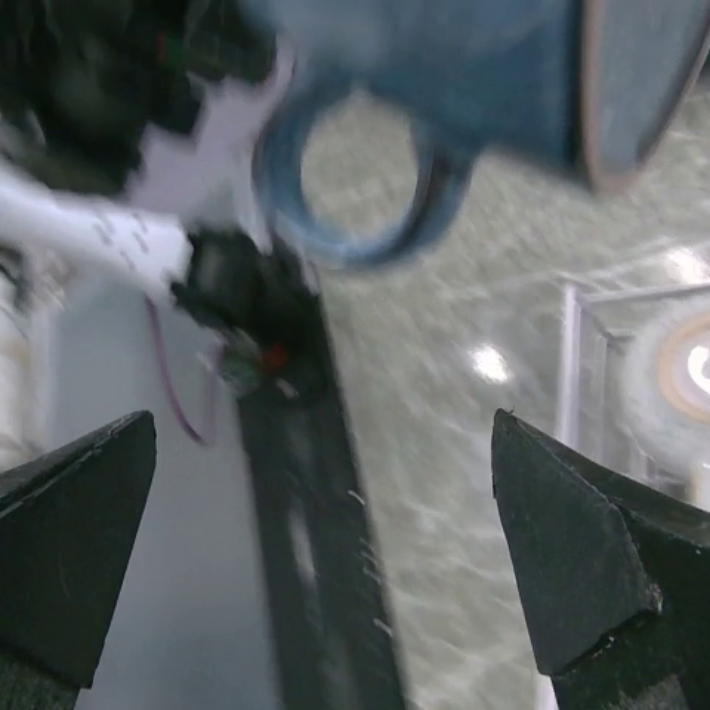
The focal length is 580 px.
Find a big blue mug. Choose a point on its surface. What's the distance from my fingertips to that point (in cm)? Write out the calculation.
Where the fingertips would meet: pixel (320, 424), depth ≈ 14.9 cm
Big blue mug: pixel (571, 88), depth ≈ 7.8 cm
Ahead = object depth - fingertip depth = 7.8 - 14.9 = -7.1 cm
Right of the fingertips ≈ 3.6 cm
Down from the fingertips ≈ -5.4 cm
Distance = √(ahead² + right² + down²) = √((-7.1)² + 3.6² + (-5.4)²) = 9.6 cm
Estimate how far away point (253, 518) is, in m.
0.560
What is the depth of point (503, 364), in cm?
46.0
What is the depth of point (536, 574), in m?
0.113
